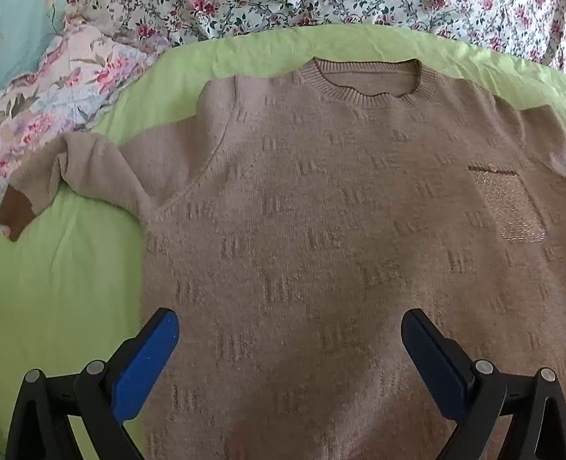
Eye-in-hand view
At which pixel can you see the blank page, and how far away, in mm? I can't tell, because I don't see any blank page.
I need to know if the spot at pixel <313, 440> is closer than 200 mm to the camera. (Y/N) Y
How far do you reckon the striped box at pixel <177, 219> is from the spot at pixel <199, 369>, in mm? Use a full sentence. I don't see a striped box.
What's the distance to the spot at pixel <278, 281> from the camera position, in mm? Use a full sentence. The camera sees the spot at pixel <278, 281> at a depth of 195 mm.
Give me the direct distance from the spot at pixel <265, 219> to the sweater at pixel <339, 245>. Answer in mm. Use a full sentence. The straight-line distance between the spot at pixel <265, 219> and the sweater at pixel <339, 245> is 66 mm.
